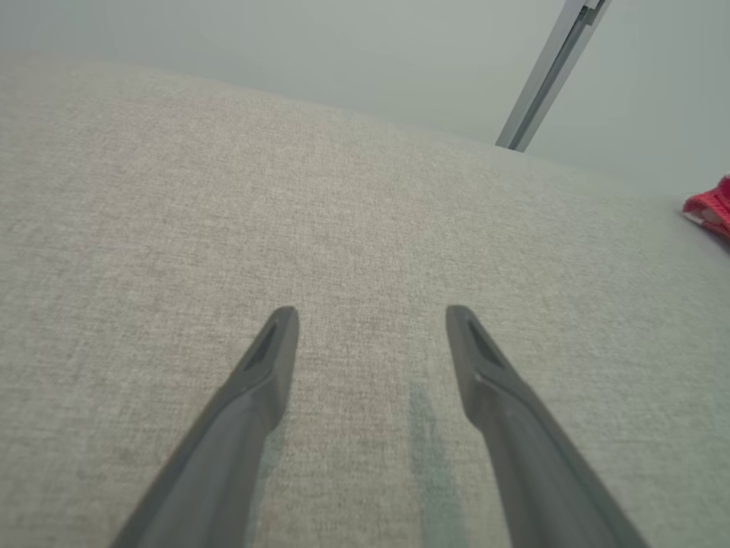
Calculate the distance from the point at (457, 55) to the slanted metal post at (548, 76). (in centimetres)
around 16.4 centimetres
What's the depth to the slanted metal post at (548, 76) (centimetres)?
around 59.7 centimetres
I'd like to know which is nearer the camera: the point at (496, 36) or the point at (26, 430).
the point at (26, 430)
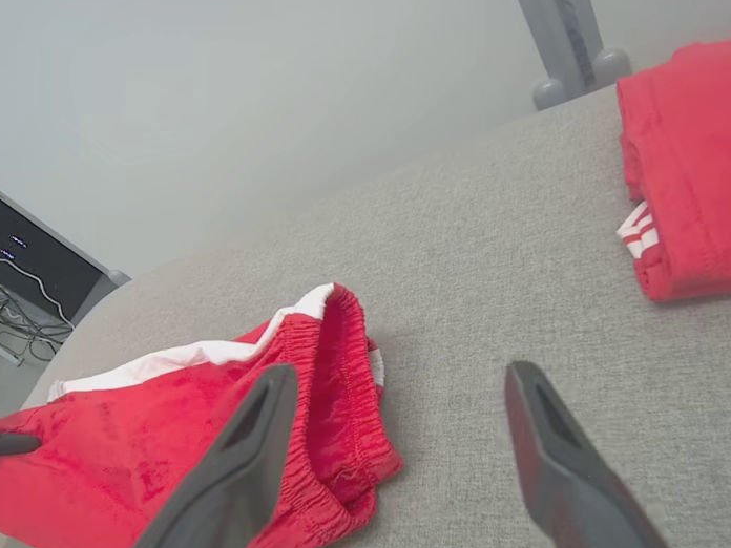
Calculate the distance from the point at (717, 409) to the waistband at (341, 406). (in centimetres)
around 15.1 centimetres
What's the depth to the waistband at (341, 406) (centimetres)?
around 23.4 centimetres
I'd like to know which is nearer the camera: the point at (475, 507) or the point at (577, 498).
the point at (577, 498)
